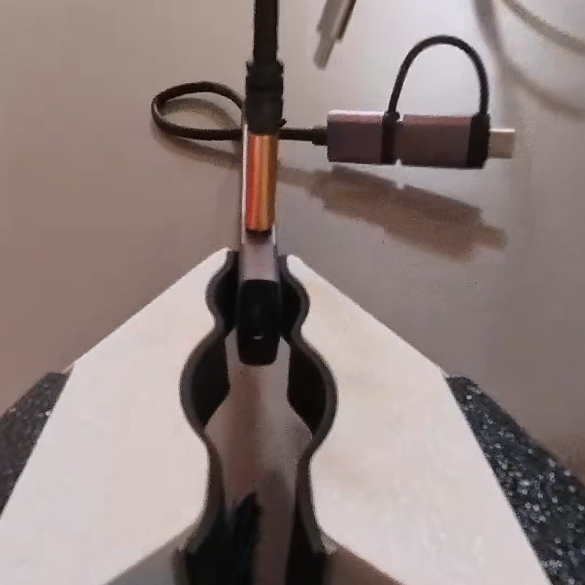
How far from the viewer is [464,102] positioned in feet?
0.70

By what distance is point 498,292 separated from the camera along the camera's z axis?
0.577ft

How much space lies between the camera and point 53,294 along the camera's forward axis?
0.20 meters

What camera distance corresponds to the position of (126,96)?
0.24 meters

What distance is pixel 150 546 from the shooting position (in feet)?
0.22

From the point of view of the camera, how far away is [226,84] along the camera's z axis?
0.783ft

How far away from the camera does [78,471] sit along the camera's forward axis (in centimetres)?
7.6

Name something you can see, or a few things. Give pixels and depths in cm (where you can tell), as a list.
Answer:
- black cable [266,22]
- copper USB-C plug [259,178]: 12.2 cm
- thin grey hub [256,262]: 11.9 cm
- grey double adapter [411,139]: 18.9 cm
